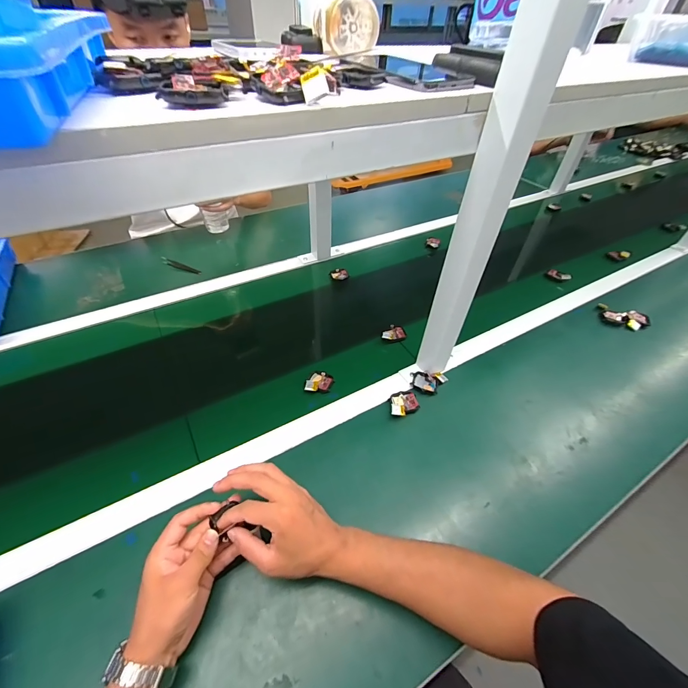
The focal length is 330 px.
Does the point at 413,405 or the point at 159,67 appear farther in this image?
the point at 413,405

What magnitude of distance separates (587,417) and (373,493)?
0.379 meters

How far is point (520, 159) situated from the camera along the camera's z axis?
1.175ft

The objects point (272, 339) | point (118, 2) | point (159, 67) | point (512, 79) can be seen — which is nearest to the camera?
point (159, 67)

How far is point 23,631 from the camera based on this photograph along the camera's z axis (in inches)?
13.77

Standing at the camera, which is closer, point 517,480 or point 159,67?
point 159,67

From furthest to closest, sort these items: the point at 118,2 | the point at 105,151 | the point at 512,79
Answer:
the point at 118,2 > the point at 512,79 > the point at 105,151

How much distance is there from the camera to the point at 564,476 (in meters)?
0.483

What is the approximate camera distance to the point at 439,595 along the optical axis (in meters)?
0.335

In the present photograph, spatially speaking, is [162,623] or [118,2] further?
[118,2]

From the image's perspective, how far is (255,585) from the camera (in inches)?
15.24

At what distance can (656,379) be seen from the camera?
1.953ft

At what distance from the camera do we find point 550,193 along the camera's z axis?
1.122 metres

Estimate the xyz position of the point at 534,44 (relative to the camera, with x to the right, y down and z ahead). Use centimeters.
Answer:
(16.4, -25.9, 28.9)

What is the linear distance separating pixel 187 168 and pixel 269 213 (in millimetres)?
901

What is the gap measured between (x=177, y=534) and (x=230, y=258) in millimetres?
732

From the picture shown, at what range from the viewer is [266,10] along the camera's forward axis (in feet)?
5.944

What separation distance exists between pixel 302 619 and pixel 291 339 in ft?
3.283

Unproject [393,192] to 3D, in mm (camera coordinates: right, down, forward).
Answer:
(164, -507, 1118)

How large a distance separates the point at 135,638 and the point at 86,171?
39.4cm

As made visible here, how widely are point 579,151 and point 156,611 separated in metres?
1.410

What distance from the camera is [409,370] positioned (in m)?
0.608

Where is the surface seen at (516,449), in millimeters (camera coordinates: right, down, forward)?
(264, 161, 513)
